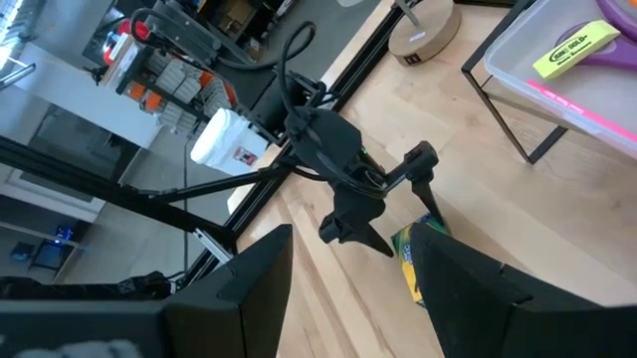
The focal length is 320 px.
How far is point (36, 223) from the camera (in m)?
5.04
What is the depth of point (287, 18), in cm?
425.2
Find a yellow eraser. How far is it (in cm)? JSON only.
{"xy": [598, 33], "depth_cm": 22.6}
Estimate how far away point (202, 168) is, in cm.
374.6
